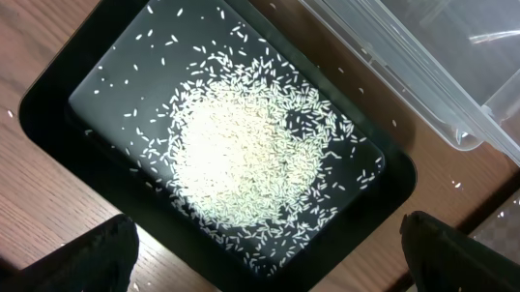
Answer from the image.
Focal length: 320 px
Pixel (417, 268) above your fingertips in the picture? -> No
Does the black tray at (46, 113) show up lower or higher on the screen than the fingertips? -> Higher
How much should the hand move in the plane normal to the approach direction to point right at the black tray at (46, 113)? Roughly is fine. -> 179mm left; 36mm down
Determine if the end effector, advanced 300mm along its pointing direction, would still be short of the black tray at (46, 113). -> No
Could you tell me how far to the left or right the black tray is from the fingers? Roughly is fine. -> 179mm left
